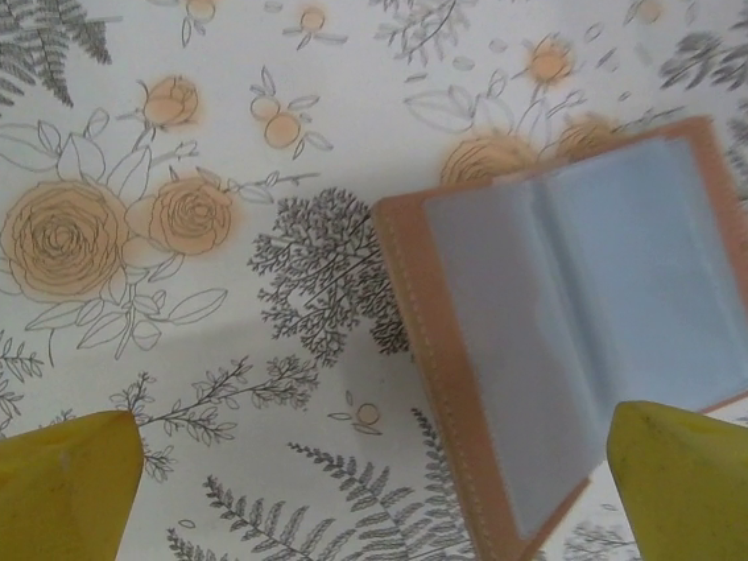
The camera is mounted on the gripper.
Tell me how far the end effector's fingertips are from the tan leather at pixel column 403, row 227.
~0.058m.
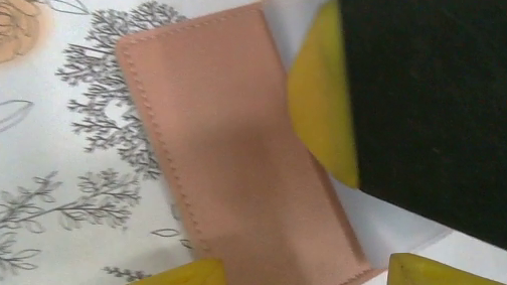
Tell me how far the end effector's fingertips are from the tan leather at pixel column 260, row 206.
~0.040m.
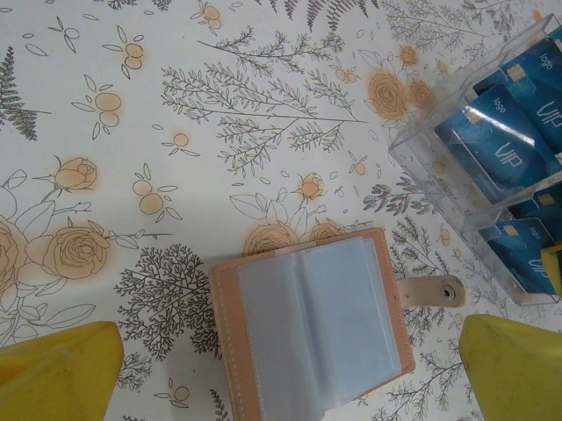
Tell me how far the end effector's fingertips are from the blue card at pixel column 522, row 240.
~0.281m.
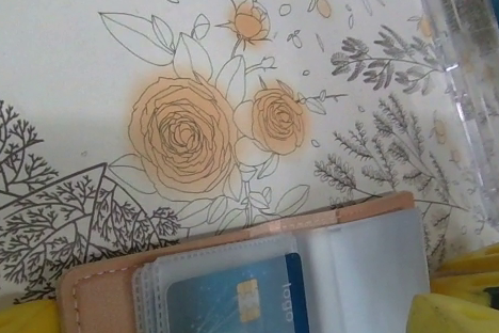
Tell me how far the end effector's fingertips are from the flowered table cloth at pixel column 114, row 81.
~0.076m.
